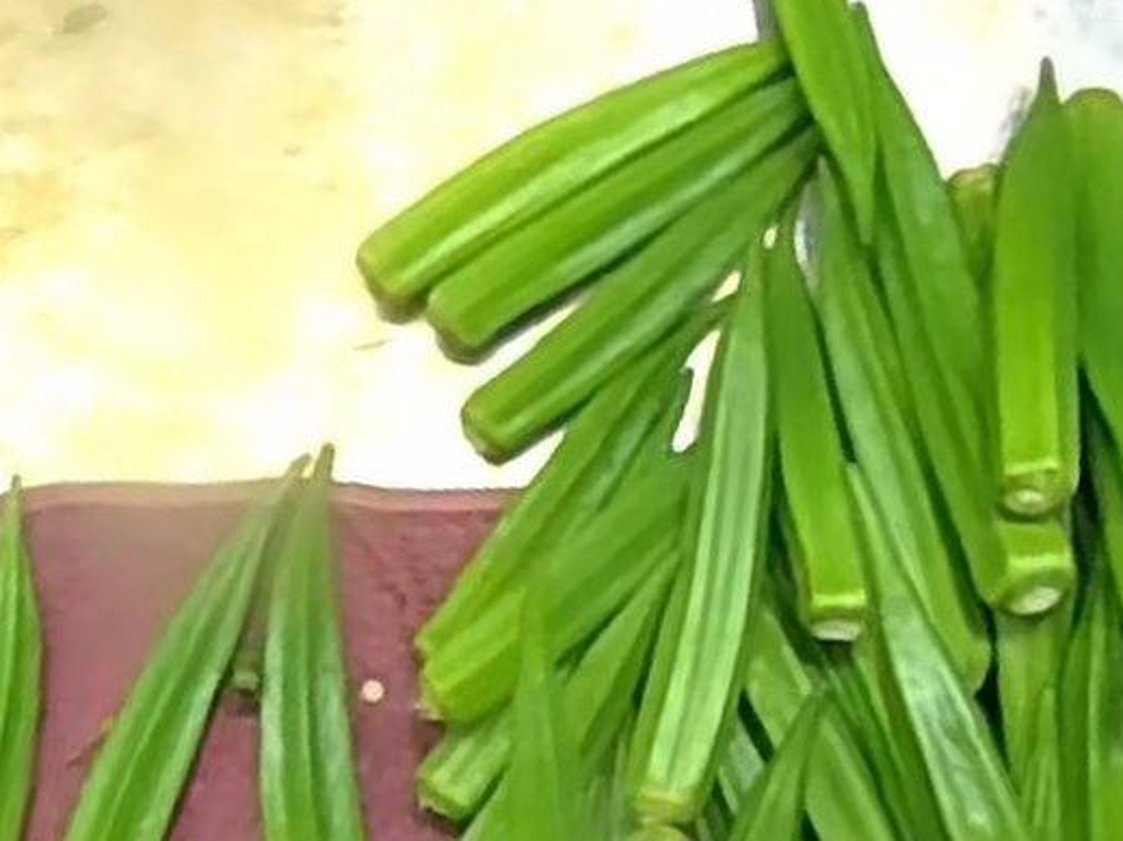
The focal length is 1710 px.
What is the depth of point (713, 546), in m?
0.433
